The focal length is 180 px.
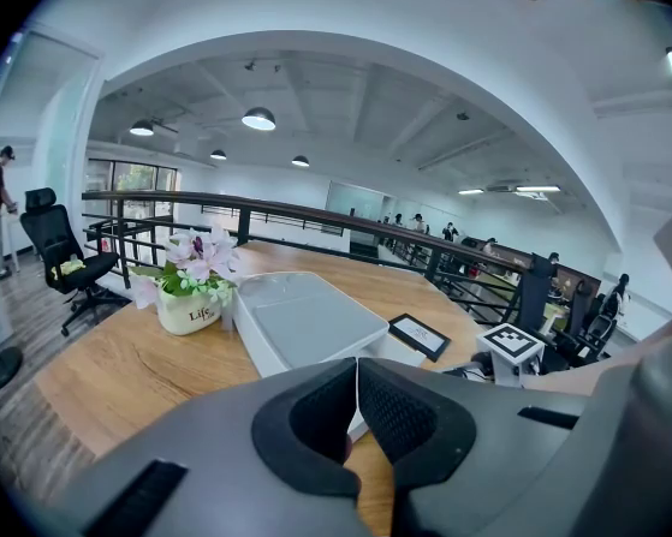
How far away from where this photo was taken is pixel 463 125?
109.46 inches

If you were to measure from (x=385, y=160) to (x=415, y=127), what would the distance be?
177.2 centimetres

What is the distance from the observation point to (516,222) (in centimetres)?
389.8

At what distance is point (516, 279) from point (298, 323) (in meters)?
2.798

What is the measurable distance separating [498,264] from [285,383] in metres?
1.732

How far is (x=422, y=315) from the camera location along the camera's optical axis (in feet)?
1.747

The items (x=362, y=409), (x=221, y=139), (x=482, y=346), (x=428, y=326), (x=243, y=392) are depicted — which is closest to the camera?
(x=243, y=392)

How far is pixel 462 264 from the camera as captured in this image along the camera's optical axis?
3120 mm

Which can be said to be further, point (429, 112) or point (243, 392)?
point (429, 112)

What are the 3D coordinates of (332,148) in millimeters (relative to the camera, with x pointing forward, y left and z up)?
(5094, 172, 3756)

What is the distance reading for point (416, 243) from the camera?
1.100 m

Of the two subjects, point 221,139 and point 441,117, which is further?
point 221,139

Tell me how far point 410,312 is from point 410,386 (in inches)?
20.32

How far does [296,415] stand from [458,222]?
23.780 feet

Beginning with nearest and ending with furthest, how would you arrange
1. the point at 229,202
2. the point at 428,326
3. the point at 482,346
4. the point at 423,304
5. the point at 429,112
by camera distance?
the point at 482,346 → the point at 428,326 → the point at 423,304 → the point at 229,202 → the point at 429,112

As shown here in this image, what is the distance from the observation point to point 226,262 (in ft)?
0.918

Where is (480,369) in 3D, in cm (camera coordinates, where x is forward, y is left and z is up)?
(14.9, -15.9, -11.4)

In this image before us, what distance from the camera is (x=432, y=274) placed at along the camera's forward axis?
1.188m

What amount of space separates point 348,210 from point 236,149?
4.250 metres

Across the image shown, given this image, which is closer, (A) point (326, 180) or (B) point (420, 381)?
(B) point (420, 381)

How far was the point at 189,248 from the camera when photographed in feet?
0.802

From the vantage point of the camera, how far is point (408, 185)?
5.483 metres

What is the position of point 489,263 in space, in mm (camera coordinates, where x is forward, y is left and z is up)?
(1158, -1228, 48)
